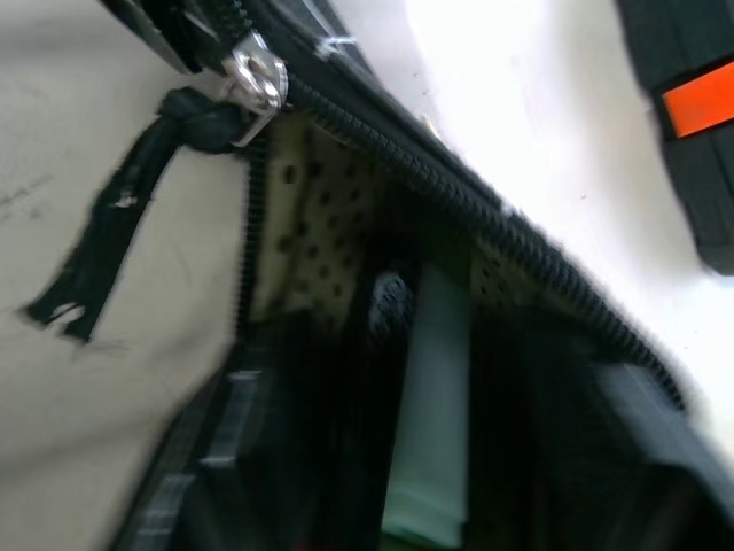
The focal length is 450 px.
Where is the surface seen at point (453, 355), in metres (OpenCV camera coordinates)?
(0.021, 0.017, 0.099)

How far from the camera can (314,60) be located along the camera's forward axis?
0.072m

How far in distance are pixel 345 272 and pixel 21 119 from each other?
10.3 centimetres

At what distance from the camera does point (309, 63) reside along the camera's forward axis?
0.236ft

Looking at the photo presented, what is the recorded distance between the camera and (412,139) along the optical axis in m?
0.073

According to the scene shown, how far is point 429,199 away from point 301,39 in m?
0.033

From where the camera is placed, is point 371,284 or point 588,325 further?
point 371,284

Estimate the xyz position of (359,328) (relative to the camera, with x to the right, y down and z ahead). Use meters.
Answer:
(0.000, 0.012, 0.106)

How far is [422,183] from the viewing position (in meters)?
0.072

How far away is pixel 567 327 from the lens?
0.257 ft

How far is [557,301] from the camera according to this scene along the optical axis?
0.259 feet

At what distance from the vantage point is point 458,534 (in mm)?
81

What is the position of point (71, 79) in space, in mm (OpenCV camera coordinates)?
(-86, -59, 133)

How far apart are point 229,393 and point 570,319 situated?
0.059 meters

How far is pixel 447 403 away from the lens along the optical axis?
9.3cm

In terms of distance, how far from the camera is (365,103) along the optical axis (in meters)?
0.073

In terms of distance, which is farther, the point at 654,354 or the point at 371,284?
the point at 371,284

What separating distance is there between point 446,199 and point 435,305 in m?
0.040

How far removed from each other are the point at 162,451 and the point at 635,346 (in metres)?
0.074

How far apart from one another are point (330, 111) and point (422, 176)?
1.8 centimetres
